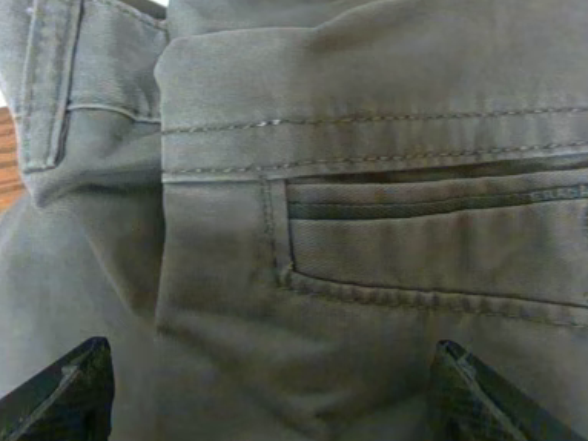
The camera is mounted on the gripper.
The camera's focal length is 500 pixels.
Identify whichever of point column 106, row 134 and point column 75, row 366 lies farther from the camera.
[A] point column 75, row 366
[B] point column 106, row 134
B
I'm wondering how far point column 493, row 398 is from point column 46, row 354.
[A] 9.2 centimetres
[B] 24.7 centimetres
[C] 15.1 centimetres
A
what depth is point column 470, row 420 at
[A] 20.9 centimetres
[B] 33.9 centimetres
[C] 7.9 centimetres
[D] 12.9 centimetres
C
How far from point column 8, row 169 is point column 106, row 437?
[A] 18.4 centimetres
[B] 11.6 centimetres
B
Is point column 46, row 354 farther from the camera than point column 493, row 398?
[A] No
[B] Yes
B
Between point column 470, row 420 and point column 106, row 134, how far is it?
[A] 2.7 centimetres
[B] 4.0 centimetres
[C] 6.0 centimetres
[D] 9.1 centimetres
D
